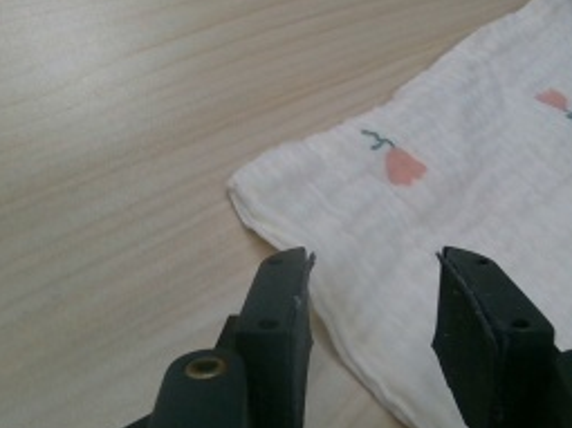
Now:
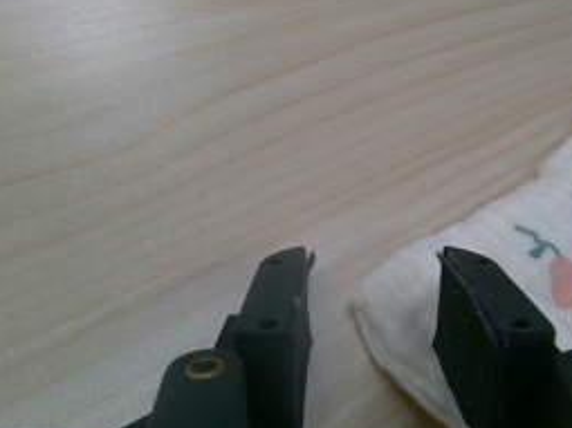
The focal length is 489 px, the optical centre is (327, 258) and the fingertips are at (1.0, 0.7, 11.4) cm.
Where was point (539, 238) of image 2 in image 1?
[379, 137]
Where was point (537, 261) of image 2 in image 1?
[375, 151]
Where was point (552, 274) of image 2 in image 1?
[388, 160]
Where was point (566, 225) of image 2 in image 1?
[403, 127]
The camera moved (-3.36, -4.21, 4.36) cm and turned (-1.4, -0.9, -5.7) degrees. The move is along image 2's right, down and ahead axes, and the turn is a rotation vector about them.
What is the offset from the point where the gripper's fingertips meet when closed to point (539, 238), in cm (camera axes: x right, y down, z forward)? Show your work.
In image 1: (379, 137)
Lens distortion: small
With the camera's turn undone = (379, 137) rotated by (1.4, 0.9, 5.7) degrees = (400, 130)
Parallax in x = 400 − 539 = -139 px
Pixels from centre = 400 − 327 = 73 px
Depth = (focal length × move right − pixels from centre × move ahead) ÷ parallax = (489 × (-3.36) − 73 × 4.36) ÷ (-139) = (-1643.04 − 318.28) ÷ (-139) = -1961.32 ÷ (-139) = 14.1 cm
Right of the camera = (x − centre x) × depth ÷ focal length = (539 − 327) × 14.1 ÷ 489 = 6.1 cm
Down from the camera = (y − centre y) × depth ÷ focal length = (238 − 258) × 14.1 ÷ 489 = -0.6 cm
From the fingertips = (right, down, depth) − fingertips = (6.1, -0.6, 14.1) − (1.0, 0.7, 11.4) = (5.1, -1.3, 2.7) cm
Would closing now pinch that exact spot? no
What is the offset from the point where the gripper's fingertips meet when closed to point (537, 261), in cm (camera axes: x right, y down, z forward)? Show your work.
In image 1: (375, 151)
Lens distortion: small
With the camera's turn undone = (375, 151) rotated by (1.4, 0.9, 5.7) degrees = (394, 144)
Parallax in x = 394 − 537 = -143 px
Pixels from centre = 394 − 327 = 67 px
Depth = (focal length × move right − pixels from centre × move ahead) ÷ parallax = (489 × (-3.36) − 67 × 4.36) ÷ (-143) = (-1643.04 − 292.12) ÷ (-143) = -1935.16 ÷ (-143) = 13.5 cm
Right of the camera = (x − centre x) × depth ÷ focal length = (537 − 327) × 13.5 ÷ 489 = 5.8 cm
Down from the camera = (y − centre y) × depth ÷ focal length = (261 − 258) × 13.5 ÷ 489 = 0.1 cm
From the fingertips = (right, down, depth) − fingertips = (5.8, 0.1, 13.5) − (1.0, 0.7, 11.4) = (4.8, -0.6, 2.1) cm
Would closing now pinch that exact spot? no
